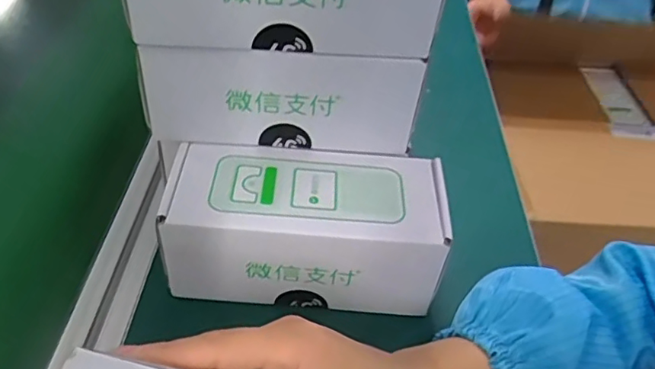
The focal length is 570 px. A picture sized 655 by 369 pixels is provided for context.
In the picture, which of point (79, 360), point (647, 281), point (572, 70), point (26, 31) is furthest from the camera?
point (572, 70)

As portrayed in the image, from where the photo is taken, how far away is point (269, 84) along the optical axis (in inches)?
14.76

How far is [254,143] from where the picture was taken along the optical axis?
16.06 inches

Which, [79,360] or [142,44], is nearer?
[79,360]

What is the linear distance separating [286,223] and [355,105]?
0.096 metres

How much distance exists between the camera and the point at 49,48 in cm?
79.1

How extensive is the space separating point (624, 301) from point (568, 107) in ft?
2.825

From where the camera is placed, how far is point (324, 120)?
39.7cm

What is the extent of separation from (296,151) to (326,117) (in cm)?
3.5

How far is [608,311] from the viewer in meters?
0.327

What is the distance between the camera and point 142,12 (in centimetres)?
33.5

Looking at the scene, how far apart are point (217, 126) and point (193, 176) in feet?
0.142

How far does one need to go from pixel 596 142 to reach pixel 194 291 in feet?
2.190

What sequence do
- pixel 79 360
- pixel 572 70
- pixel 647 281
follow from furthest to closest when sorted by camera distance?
pixel 572 70 > pixel 647 281 > pixel 79 360

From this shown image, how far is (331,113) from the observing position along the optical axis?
393 millimetres

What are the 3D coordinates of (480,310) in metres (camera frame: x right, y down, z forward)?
(0.091, 0.076, 0.339)

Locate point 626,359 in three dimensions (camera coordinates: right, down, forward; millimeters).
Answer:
(165, 97, 312)

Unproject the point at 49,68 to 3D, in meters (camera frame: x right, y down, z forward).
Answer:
(-0.399, -0.164, 0.812)

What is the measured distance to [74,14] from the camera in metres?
0.758

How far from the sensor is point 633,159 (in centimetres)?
84.2

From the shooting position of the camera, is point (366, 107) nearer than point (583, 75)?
Yes

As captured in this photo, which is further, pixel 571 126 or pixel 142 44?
pixel 571 126

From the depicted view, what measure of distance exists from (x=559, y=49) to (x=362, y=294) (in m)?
0.771
